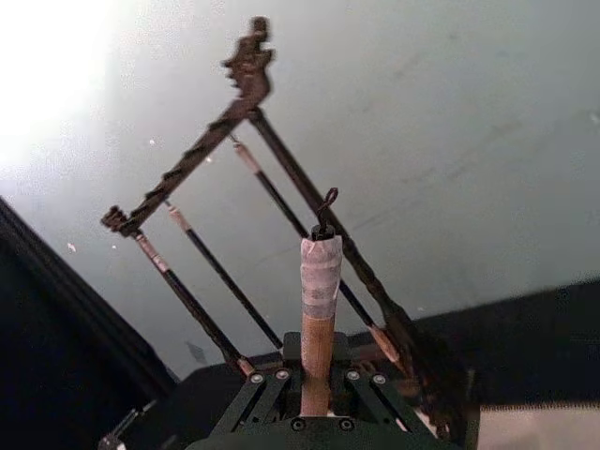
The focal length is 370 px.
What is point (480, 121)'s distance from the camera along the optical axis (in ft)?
1.168

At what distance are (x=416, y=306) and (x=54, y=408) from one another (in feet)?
2.998

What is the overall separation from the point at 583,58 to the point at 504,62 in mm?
56

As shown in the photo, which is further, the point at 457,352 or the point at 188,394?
the point at 188,394

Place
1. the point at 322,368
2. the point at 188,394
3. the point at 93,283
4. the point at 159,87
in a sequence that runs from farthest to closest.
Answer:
the point at 93,283, the point at 188,394, the point at 159,87, the point at 322,368

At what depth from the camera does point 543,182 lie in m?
0.358

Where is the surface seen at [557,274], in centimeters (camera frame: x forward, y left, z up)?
(39.3, -27.9, -5.3)

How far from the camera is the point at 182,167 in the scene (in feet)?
1.072

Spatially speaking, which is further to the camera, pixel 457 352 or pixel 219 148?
pixel 219 148

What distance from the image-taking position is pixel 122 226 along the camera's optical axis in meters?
0.434

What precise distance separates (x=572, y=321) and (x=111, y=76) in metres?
0.673

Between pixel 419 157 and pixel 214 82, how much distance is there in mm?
278

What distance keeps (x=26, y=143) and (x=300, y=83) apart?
0.693 m

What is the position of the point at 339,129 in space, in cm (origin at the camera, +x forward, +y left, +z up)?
(43.2, -4.9, 11.2)

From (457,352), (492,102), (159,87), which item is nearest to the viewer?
(492,102)

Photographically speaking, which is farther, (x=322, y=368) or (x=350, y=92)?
(x=350, y=92)

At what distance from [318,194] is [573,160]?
0.248 metres

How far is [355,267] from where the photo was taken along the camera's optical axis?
0.288 m

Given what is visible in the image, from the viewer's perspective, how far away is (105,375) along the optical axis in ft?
3.224

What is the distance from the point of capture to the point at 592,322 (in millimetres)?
333

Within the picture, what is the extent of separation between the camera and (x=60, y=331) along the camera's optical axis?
3.158ft

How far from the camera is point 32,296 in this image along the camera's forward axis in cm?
95.8

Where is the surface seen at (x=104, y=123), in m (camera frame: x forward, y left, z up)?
(0.630, 0.333, 0.176)
